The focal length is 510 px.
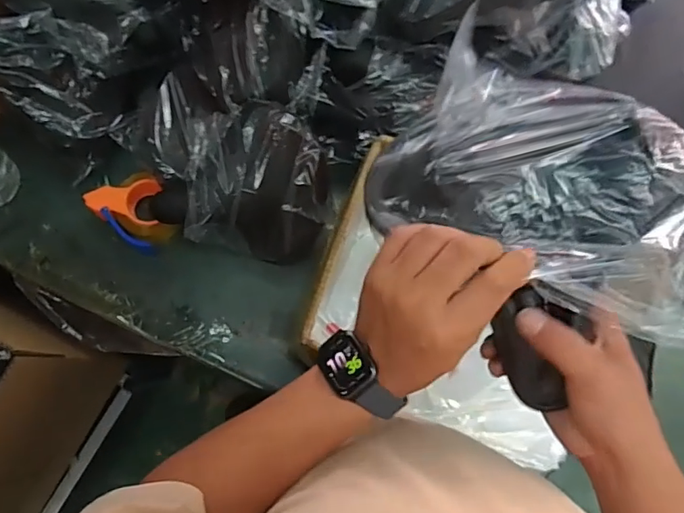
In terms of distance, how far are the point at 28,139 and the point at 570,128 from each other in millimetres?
775

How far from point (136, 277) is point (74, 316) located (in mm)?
137

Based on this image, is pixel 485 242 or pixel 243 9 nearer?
pixel 485 242

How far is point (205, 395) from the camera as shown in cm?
144.0

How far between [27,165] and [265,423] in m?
0.675

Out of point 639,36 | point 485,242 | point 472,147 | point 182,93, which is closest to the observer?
point 485,242

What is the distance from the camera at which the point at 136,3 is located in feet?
2.319

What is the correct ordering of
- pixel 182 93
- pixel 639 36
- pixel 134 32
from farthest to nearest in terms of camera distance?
pixel 639 36 → pixel 182 93 → pixel 134 32

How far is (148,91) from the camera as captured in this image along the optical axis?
2.607 ft

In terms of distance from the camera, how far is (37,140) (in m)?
0.766

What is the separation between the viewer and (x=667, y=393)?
911 millimetres

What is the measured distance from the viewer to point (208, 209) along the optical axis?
0.699 m

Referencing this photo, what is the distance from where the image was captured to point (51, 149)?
78.2cm

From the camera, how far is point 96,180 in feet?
2.701

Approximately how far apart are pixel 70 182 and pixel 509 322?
0.727 m

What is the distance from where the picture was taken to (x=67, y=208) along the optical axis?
799 mm

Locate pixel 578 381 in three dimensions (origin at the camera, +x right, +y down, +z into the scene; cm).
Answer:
(16.9, 9.2, 39.7)

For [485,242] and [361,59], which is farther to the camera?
[361,59]

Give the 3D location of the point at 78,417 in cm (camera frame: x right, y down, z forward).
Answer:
(-49.5, 30.1, 88.1)

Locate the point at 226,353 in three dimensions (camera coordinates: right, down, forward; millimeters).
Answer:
(-192, 159, 808)

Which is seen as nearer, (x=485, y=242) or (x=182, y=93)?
(x=485, y=242)

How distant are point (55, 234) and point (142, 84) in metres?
0.286

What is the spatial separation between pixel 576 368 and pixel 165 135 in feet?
2.020
